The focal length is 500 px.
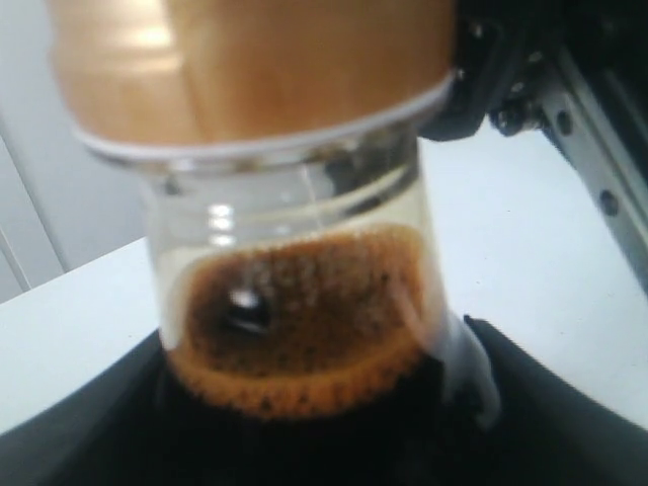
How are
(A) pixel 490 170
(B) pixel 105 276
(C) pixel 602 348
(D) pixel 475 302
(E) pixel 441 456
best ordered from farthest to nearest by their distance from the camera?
(A) pixel 490 170, (B) pixel 105 276, (D) pixel 475 302, (C) pixel 602 348, (E) pixel 441 456

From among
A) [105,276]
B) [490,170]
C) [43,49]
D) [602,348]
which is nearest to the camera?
[602,348]

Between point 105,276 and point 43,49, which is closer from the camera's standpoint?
point 105,276

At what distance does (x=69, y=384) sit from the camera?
0.324m

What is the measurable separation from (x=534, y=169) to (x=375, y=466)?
0.501 meters

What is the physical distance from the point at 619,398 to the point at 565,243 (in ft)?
0.492

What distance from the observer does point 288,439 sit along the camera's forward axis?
6.9 cm

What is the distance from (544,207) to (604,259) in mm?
85

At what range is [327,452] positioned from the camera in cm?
6.8

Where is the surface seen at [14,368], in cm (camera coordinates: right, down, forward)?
(-20.8, 10.0, 34.1)

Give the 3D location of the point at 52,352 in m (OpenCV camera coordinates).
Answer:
(-0.188, 0.092, 0.350)

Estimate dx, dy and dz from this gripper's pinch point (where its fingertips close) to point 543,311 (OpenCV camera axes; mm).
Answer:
(145, 28, 214)

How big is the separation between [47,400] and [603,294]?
1.208 ft

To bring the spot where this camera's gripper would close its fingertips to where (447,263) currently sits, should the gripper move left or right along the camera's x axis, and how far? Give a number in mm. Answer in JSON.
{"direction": "right", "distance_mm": 96}

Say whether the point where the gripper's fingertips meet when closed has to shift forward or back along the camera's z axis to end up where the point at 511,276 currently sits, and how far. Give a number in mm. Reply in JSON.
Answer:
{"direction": "forward", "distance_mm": 249}

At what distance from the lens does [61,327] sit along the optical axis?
0.371 m

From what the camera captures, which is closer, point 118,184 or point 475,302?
point 475,302

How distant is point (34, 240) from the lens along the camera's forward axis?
0.831 m

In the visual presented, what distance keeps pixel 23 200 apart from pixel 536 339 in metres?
0.782

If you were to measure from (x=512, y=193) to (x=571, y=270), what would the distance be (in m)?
0.124

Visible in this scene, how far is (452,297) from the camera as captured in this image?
35.7 cm

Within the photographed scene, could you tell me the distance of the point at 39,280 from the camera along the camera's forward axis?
0.858m

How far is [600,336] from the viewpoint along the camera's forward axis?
12.20 inches

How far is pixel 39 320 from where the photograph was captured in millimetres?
381

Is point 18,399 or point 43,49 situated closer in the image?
point 18,399

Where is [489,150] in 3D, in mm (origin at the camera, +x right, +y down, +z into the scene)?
(187, -79, 561)

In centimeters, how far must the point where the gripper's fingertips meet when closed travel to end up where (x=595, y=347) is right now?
24.9
